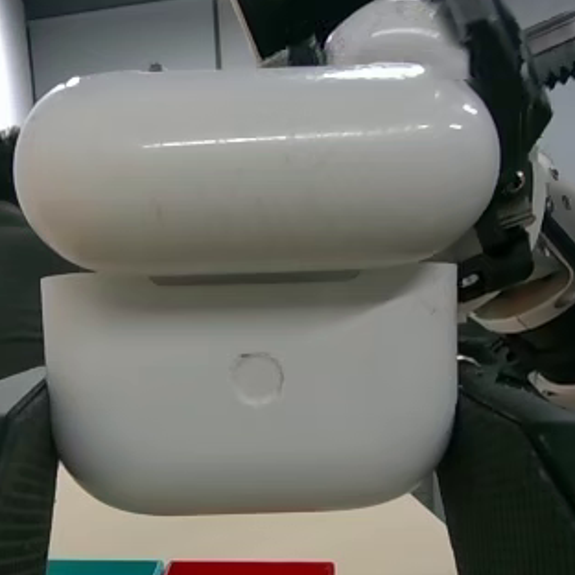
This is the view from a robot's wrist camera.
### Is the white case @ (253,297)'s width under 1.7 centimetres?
No.

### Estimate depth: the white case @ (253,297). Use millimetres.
Around 83 millimetres.

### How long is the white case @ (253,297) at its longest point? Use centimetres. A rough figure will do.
Around 5 centimetres.

